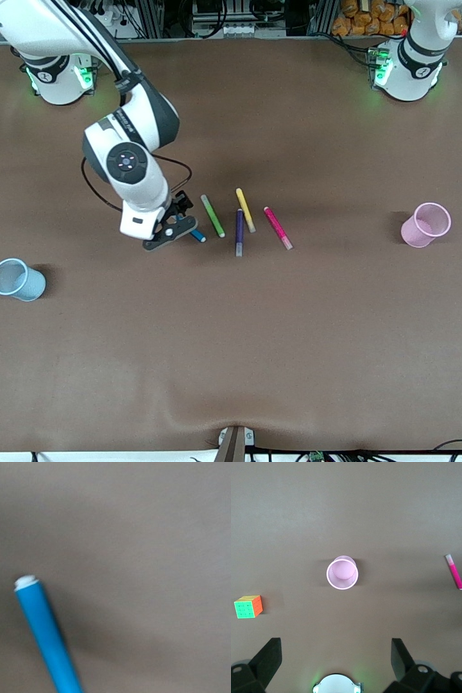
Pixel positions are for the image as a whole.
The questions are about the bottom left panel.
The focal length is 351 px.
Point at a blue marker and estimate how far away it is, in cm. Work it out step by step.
Pixel: (56, 663)
Opposite edges: (49, 671), (71, 661)
Size in pixels = sqrt((71 - 49)**2 + (671 - 661)**2) = 24 px
Physical size ~ 1.6 cm
Depth = focal length * physical size / size in pixels = 351 * 1.6 / 24 = 23.4 cm
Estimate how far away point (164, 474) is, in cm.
21.2
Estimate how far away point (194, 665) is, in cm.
23.4
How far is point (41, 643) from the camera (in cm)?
22.5
